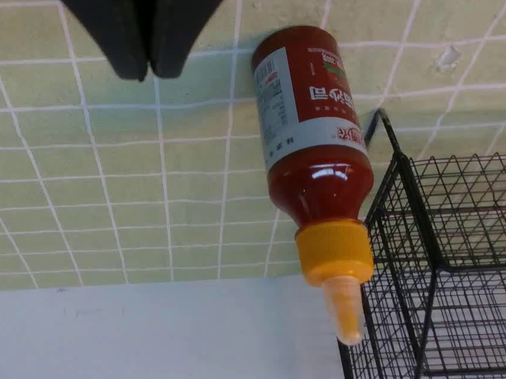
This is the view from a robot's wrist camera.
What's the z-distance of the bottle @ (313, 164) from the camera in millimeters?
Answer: 257 mm
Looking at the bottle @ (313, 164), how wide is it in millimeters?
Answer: 51 mm
